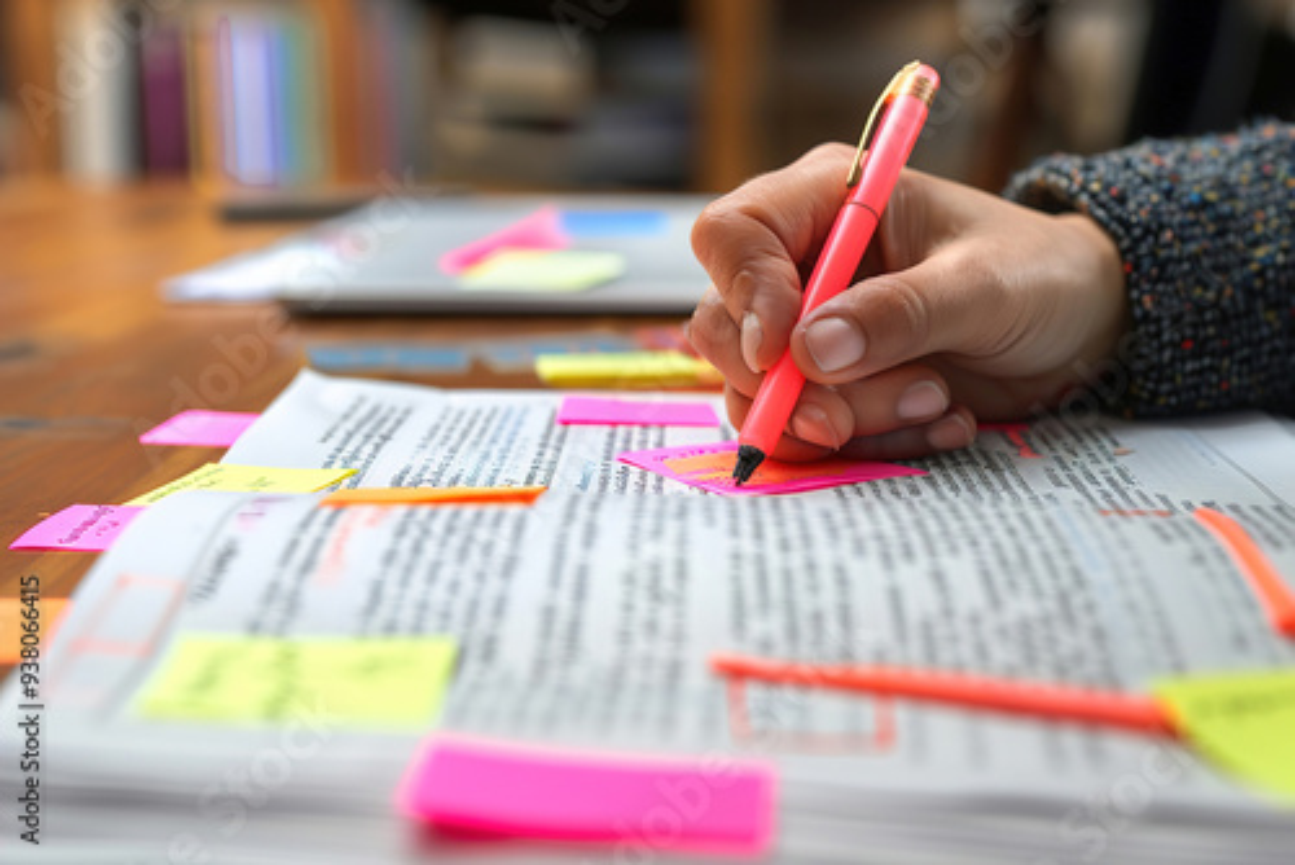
Need the pen held in hand located at (843,249)'s length. I need it in cm. -> 13.2 centimetres
How wide is the pen held in hand located at (843,249), so I know how far to open the claw? I need it in cm. -> 1.0 centimetres
Guess how far the orange sticky note located at (433,495) is from the lens. I need it in cm. -> 50.4 centimetres
